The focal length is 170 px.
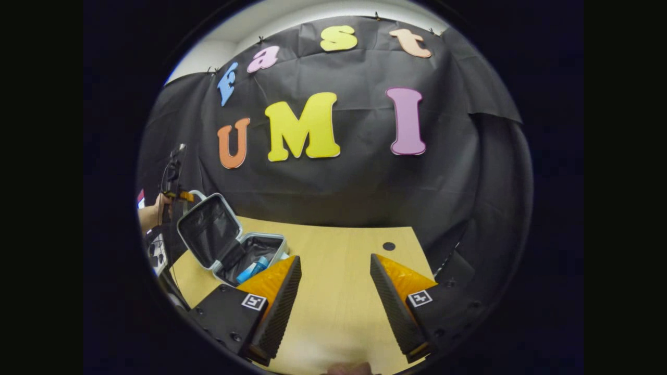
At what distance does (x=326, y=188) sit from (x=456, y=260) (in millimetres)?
958

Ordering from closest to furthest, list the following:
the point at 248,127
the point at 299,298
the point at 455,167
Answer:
1. the point at 299,298
2. the point at 455,167
3. the point at 248,127

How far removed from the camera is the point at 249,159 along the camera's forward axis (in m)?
0.79

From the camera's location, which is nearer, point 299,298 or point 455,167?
point 299,298

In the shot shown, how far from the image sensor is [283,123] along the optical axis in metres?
0.67

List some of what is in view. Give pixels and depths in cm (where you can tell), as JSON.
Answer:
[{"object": "small light-grey suitcase", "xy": [211, 232]}, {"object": "blue tube", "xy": [250, 268], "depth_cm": 45.3}, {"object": "wooden table", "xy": [338, 292], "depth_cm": 38.8}]

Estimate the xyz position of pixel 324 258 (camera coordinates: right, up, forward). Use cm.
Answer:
(-3.7, -28.2, 54.8)

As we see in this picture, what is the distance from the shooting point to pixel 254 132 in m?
0.73

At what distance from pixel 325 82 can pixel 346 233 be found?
775 millimetres

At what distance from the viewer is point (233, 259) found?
0.51 m

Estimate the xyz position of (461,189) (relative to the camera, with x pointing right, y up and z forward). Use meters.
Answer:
(0.610, 0.002, 0.613)

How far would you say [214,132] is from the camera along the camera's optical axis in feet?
2.59

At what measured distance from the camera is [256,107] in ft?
2.23

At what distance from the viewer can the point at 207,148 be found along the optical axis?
2.772ft

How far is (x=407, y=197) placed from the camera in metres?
0.67

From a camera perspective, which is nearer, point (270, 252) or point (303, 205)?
point (270, 252)

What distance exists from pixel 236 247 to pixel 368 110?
2.753 ft

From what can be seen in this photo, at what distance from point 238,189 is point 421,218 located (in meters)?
1.02
